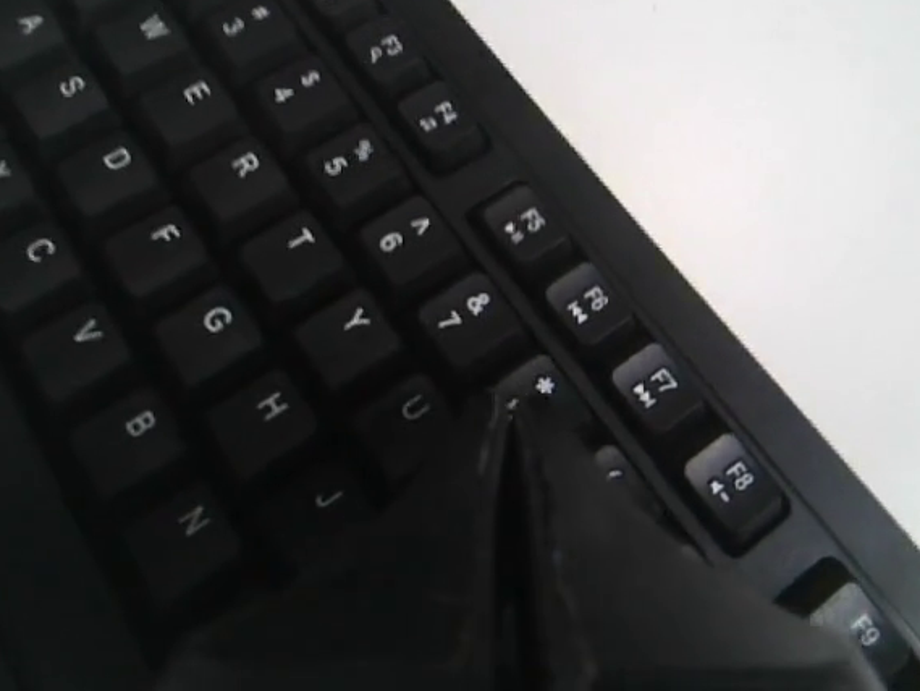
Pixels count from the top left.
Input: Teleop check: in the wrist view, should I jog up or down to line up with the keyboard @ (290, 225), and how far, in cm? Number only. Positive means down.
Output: -3.1
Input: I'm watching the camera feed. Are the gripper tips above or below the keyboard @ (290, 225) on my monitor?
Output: below
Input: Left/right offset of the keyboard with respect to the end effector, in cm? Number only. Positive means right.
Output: -3.9
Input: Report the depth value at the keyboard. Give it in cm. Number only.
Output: 14.5
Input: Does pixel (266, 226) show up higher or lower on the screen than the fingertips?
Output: higher
